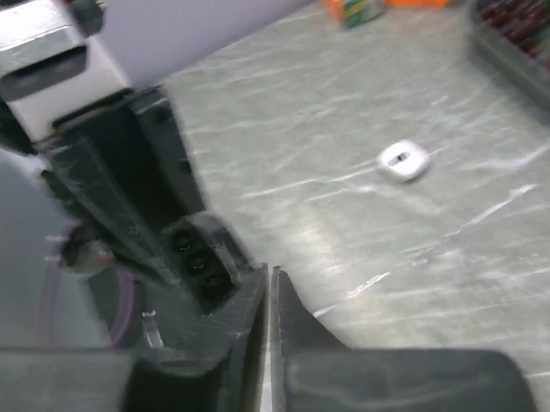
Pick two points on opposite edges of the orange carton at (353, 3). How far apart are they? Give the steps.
Physical size ≈ 10.6 cm
Opposite edges: (324, 3), (384, 3)
Apparent size = 384 − 324 = 60 px
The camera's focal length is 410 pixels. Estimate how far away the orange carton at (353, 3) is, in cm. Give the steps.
Distance from the camera = focal length × physical size ÷ apparent size = 410 × 10.6 ÷ 60 = 72.4 cm
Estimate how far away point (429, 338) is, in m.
0.44
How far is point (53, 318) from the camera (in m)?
0.53
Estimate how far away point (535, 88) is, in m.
0.53
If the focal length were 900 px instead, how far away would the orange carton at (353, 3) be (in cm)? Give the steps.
Distance from the camera = focal length × physical size ÷ apparent size = 900 × 10.6 ÷ 60 = 159.0 cm
